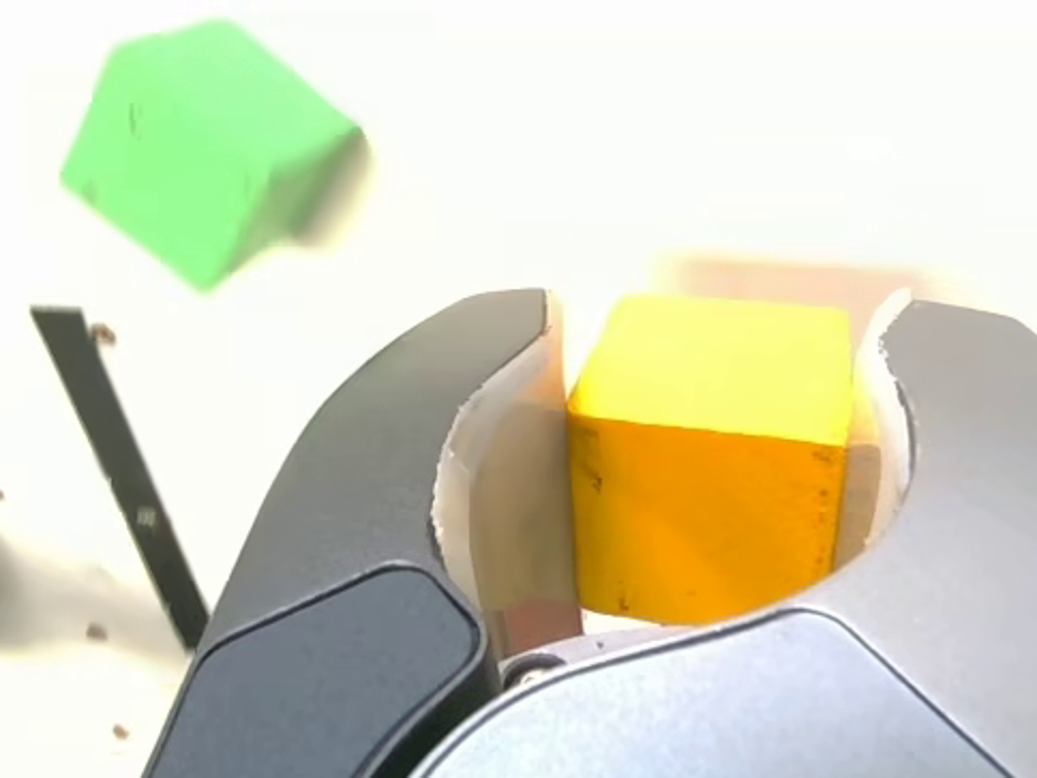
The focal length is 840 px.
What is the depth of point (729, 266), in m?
0.197
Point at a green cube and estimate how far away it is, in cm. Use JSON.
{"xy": [204, 144], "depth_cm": 16.4}
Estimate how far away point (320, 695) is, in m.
0.064
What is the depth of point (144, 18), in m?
0.198
